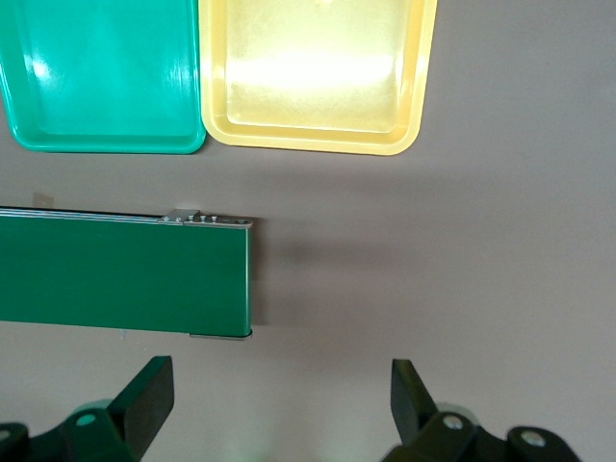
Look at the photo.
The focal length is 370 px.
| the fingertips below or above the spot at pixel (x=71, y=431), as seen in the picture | above |
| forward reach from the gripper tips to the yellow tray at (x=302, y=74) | 32cm |
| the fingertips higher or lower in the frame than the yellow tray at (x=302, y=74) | lower |
